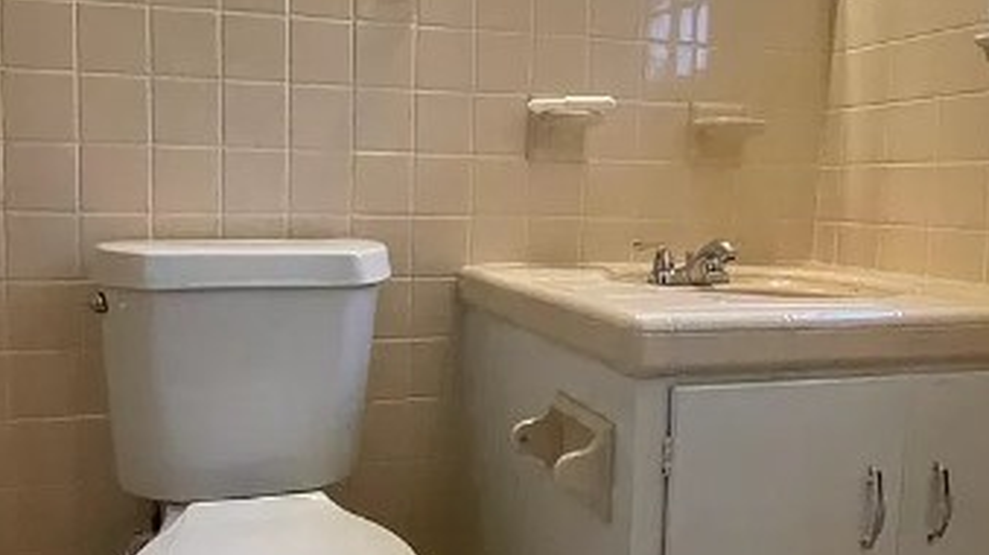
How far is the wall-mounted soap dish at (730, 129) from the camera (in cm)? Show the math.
Opposite edges: (688, 128), (764, 128)
Real size ≈ 14.5 cm
Size in pixels = 764 − 688 = 76 px
Focal length ≈ 890 px
Distance from the camera = focal length × real size / size in pixels = 890 × 14.5 / 76 = 169.8 cm
